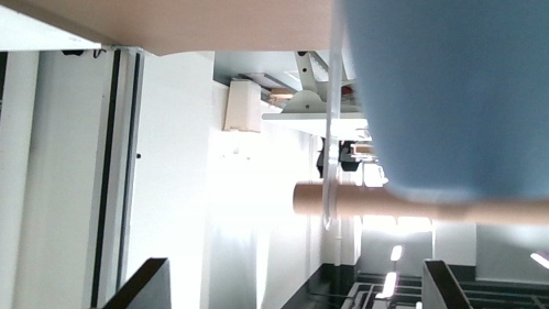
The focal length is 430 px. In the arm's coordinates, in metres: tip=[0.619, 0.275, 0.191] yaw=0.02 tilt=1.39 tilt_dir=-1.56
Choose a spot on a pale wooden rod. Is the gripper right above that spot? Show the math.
Pale wooden rod: at (333, 198)
Going straight down, the gripper lands at: (300, 205)
Error right in the image ~ 0.013 m
Error up in the image ~ 0.007 m
Image right, in the arm's axes = (cos(yaw), sin(yaw)) = (cos(0.02), sin(0.02)) = (1.000, 0.020)
Image up, in the arm's axes = (-sin(yaw), cos(yaw)) = (-0.020, 1.000)
Move = error right * image right + error up * image up = 0.013 * (1.000, 0.020) + 0.007 * (-0.020, 1.000) = (0.013, 0.007) m
New position = tip + move = (0.619, 0.275) + (0.013, 0.007) = (0.632, 0.282) m
Length of the move = sqrt(0.013**2 + 0.007**2) = 0.015 m
Lined up (within 0.02 m)? 0.015 < 0.02, so yes
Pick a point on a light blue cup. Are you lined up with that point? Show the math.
Light blue cup: at (476, 13)
Going straight down, the gripper lands at: (300, 205)
Error right in the image ~ 0.060 m
Error up in the image ~ 0.029 m
Image right, in the arm's axes = (cos(yaw), sin(yaw)) = (cos(0.02), sin(0.02)) = (1.000, 0.020)
Image up, in the arm's axes = (-sin(yaw), cos(yaw)) = (-0.020, 1.000)
Move = error right * image right + error up * image up = 0.060 * (1.000, 0.020) + 0.029 * (-0.020, 1.000) = (0.059, 0.030) m
New position = tip + move = (0.619, 0.275) + (0.059, 0.030) = (0.678, 0.305) m
Length of the move = sqrt(0.059**2 + 0.030**2) = 0.066 m
Lined up (within 0.02 m)? 0.066 >= 0.02, so no
